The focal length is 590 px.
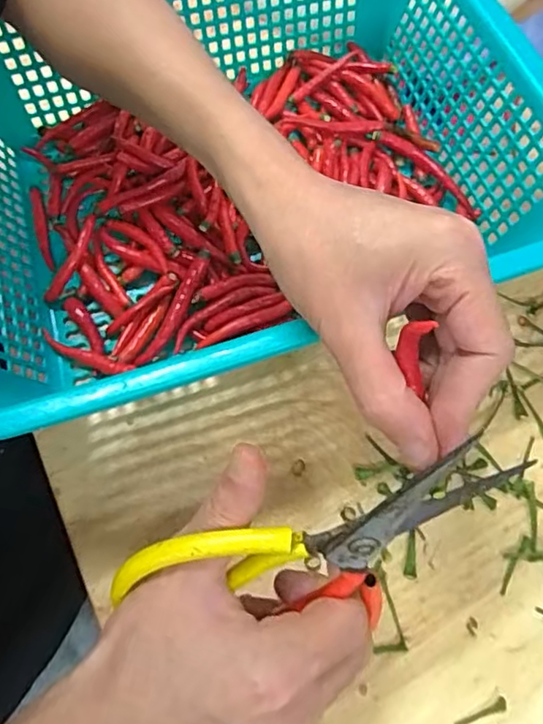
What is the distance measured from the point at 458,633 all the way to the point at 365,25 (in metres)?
0.43

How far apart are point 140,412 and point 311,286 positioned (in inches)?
7.64

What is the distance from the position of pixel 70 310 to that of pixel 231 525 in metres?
0.20

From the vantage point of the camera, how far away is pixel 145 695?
277mm

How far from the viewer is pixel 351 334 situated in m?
0.24

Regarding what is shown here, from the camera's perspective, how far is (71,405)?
0.29 meters

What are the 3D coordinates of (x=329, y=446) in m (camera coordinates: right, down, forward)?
(0.036, 0.045, 0.396)

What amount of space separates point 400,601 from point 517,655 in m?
0.06

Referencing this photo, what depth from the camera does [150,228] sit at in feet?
1.34

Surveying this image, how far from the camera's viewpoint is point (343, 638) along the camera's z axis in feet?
0.97

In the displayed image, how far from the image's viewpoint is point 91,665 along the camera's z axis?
288 millimetres

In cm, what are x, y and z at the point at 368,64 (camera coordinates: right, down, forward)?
(8.2, -25.0, 44.6)

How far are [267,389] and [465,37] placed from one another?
281mm

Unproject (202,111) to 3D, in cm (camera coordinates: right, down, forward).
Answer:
(-3.3, -12.1, 25.9)

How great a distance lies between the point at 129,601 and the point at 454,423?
0.16 meters

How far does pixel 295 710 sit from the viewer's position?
0.28 meters

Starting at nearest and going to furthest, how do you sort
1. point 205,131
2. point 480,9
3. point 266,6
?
point 205,131 < point 480,9 < point 266,6

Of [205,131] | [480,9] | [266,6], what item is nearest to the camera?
[205,131]

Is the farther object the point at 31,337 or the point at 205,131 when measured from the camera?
the point at 31,337

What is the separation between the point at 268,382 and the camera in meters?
0.41

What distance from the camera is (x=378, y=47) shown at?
460 mm

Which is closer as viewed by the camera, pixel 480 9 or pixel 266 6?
pixel 480 9

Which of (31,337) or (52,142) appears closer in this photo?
(31,337)
